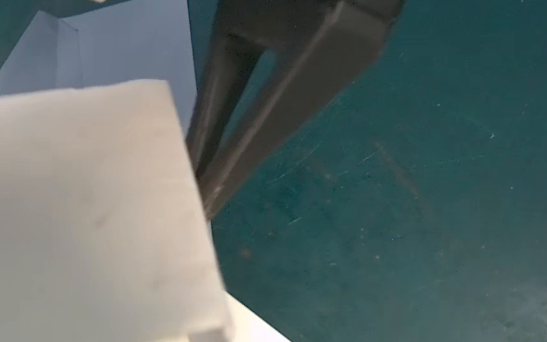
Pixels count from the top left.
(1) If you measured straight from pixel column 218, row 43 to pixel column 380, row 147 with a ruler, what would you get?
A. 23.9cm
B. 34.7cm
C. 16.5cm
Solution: C.
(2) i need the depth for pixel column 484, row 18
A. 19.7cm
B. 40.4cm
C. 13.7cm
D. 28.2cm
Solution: D.
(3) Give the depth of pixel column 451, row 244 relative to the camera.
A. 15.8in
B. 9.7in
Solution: B.
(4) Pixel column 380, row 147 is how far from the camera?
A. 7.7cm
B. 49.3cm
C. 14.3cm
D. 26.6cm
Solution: D.
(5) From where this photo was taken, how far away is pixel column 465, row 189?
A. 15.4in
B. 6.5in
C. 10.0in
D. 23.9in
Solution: C.
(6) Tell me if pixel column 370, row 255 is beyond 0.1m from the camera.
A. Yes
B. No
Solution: A.
